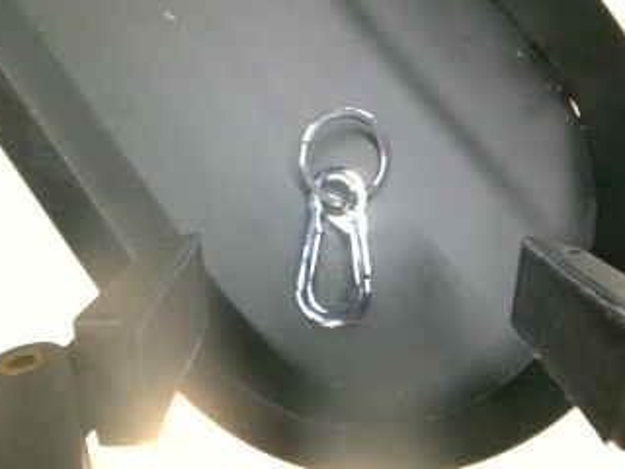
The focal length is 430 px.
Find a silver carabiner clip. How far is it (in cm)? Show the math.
Position in the image: (338, 210)
Endpoints: (322, 324), (350, 107)
Size in pixels = √((350 - 322)² + (324 - 107)²) = 219 px
Real size ≈ 7.2 cm
Depth = focal length · real size / size in pixels = 430 · 7.2 / 219 = 14.1 cm
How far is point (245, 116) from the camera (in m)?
0.143
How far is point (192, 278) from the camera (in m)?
0.091
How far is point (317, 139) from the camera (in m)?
0.142
